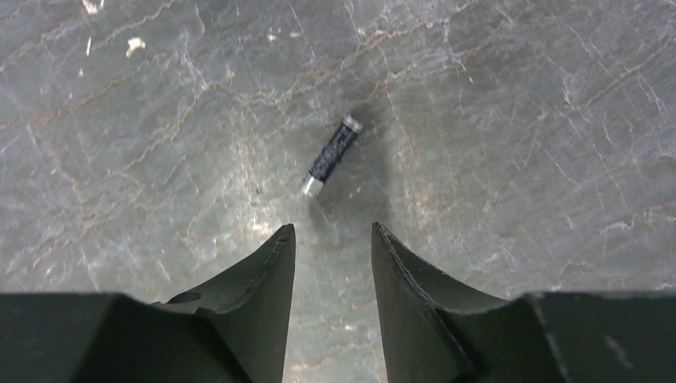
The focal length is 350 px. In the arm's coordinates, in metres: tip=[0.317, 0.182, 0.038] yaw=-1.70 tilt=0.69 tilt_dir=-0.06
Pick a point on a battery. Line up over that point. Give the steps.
Battery: pixel (348, 131)
Spot straight below the gripper: (337, 215)
Gap right in the image ≈ 0.006 m
Gap up in the image ≈ 0.042 m
Image right, in the arm's axes = (cos(yaw), sin(yaw)) = (cos(-1.70), sin(-1.70)) = (-0.129, -0.992)
Image up, in the arm's axes = (-sin(yaw), cos(yaw)) = (0.992, -0.129)
Move = gap right × image right + gap up × image up = 0.006 × (-0.129, -0.992) + 0.042 × (0.992, -0.129) = (0.041, -0.011) m
Goal = tip + move = (0.317, 0.182) + (0.041, -0.011) = (0.358, 0.171) m
Length of the move = √(0.041² + (-0.011)²) = 0.042 m
Lined up before the move (within 0.02 m)? 0.042 ≥ 0.02, so no
